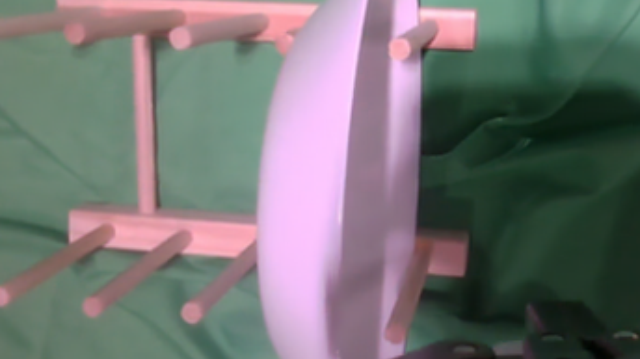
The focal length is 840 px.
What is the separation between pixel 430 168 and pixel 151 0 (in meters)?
0.165

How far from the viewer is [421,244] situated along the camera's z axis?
424 millimetres

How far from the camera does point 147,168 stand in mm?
459

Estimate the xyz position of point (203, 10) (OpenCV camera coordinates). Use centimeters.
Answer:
(-5.8, -8.4, 42.4)

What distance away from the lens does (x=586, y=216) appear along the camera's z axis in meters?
0.412

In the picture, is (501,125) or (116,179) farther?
(116,179)

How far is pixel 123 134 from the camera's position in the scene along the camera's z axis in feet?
1.517

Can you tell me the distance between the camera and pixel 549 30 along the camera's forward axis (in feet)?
1.277

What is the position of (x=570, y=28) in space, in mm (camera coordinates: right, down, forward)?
(118, -71, 386)

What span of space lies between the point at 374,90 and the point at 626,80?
12.6 centimetres

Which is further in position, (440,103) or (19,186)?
(19,186)

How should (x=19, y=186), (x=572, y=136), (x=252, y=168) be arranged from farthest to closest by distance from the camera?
(x=19, y=186)
(x=252, y=168)
(x=572, y=136)

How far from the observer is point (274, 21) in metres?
0.414

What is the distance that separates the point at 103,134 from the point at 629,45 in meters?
0.276

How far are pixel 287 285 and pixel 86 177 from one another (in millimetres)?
243

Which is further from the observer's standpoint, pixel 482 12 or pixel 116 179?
pixel 116 179

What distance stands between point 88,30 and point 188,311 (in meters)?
0.119

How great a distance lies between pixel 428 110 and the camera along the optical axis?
1.371ft

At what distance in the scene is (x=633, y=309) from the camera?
41.9 cm

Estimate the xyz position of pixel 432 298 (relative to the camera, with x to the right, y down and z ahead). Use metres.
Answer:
(0.059, 0.063, 0.444)

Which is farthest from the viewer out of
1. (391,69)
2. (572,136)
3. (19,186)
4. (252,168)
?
(19,186)

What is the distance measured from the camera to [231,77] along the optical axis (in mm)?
443

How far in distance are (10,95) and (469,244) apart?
25.7cm
